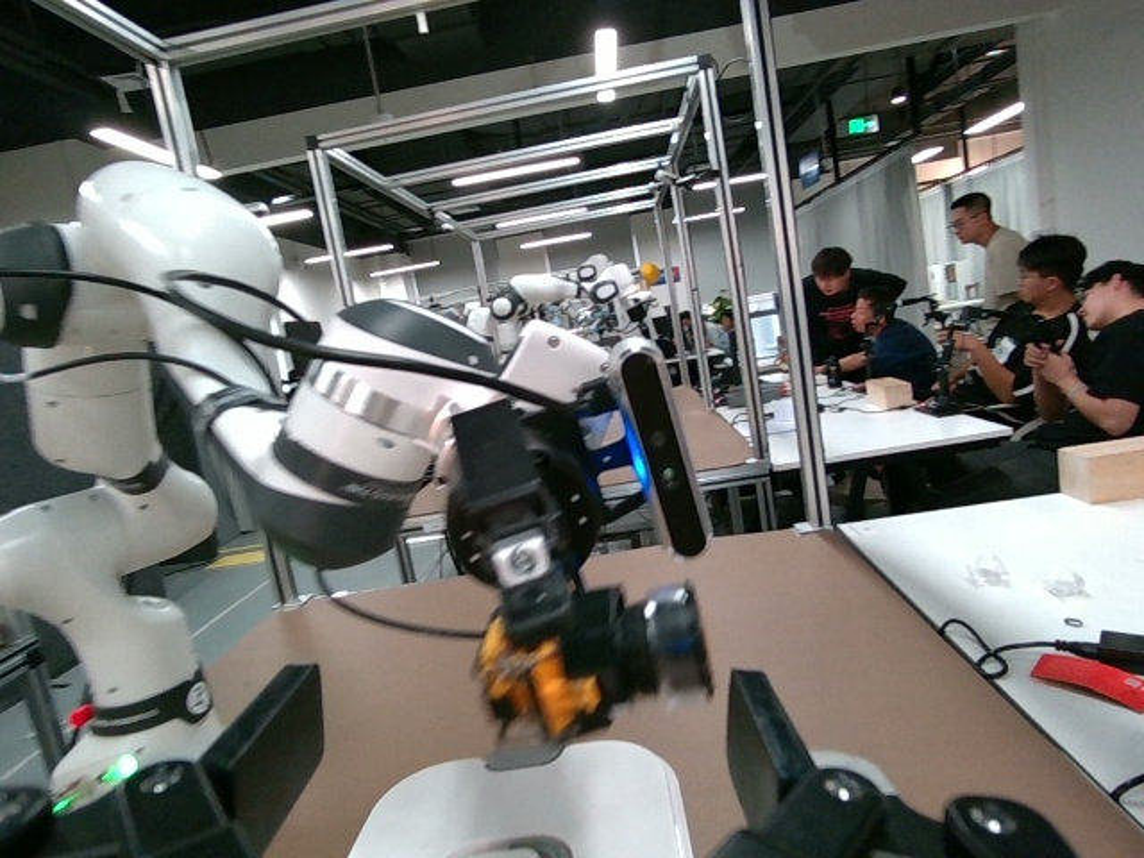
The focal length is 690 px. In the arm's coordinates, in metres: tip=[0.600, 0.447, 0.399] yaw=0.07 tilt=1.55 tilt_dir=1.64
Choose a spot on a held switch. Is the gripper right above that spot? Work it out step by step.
Held switch: pixel (572, 665)
Spot straight below the gripper: below the image
Error right in the image ≈ -0.001 m
Error up in the image ≈ 0.138 m
Image right, in the arm's axes = (cos(yaw), sin(yaw)) = (cos(0.07), sin(0.07)) = (0.998, 0.070)
Image up, in the arm's axes = (-sin(yaw), cos(yaw)) = (-0.070, 0.998)
Move = error right * image right + error up * image up = -0.001 * (0.998, 0.070) + 0.138 * (-0.070, 0.998) = (-0.011, 0.138) m
New position = tip + move = (0.600, 0.447) + (-0.011, 0.138) = (0.589, 0.585) m
Distance to move = sqrt((-0.011)^2 + 0.138^2) = 0.138 m
Lined up (within 0.02 m)? 0.138 >= 0.02, so no
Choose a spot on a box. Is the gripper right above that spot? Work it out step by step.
Box: pixel (519, 814)
Spot straight below the gripper: below the image
Error right in the image ≈ -0.072 m
Error up in the image ≈ 0.293 m
Image right, in the arm's axes = (cos(yaw), sin(yaw)) = (cos(0.07), sin(0.07)) = (0.998, 0.070)
Image up, in the arm's axes = (-sin(yaw), cos(yaw)) = (-0.070, 0.998)
Move = error right * image right + error up * image up = -0.072 * (0.998, 0.070) + 0.293 * (-0.070, 0.998) = (-0.092, 0.287) m
New position = tip + move = (0.600, 0.447) + (-0.092, 0.287) = (0.508, 0.734) m
Distance to move = sqrt((-0.092)^2 + 0.287^2) = 0.301 m
Lined up (within 0.02 m)? 0.301 >= 0.02, so no
